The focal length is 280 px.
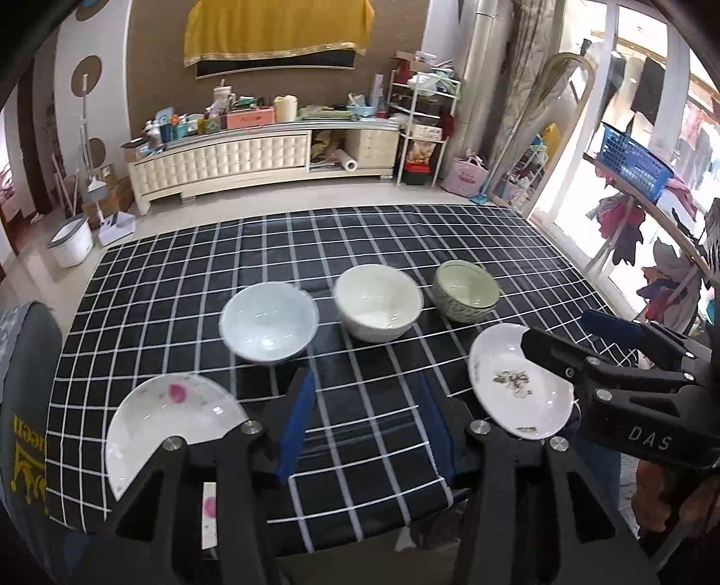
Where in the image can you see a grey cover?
[21,405]

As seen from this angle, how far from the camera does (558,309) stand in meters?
0.46

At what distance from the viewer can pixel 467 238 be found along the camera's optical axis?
584 mm

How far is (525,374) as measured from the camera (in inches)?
13.53

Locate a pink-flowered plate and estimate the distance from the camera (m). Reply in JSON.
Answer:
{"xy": [168, 420], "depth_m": 0.225}

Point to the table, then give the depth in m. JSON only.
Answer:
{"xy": [314, 243], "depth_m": 0.499}

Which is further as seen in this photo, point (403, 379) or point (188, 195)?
point (188, 195)

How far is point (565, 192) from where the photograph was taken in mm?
1431

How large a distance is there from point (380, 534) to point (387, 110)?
2.15 metres

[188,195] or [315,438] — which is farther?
[188,195]

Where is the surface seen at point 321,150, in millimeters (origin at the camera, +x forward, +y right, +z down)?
(1646, -284, -1022)

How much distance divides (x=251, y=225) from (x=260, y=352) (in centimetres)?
32.1

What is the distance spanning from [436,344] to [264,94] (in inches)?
73.16

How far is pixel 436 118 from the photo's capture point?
1.48m

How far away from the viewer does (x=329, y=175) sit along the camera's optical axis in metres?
1.65

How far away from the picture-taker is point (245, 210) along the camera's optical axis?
136.0cm

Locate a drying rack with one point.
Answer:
[651,207]

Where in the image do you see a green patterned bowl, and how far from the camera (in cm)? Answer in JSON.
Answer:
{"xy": [465, 290], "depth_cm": 43.5}

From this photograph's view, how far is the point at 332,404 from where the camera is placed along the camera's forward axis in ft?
0.98

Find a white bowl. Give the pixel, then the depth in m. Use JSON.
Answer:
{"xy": [377, 301], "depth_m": 0.395}

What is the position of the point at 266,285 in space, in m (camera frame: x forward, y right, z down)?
(0.338, -0.125, -0.021)

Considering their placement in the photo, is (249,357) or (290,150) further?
(290,150)

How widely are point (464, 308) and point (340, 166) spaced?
1609 mm
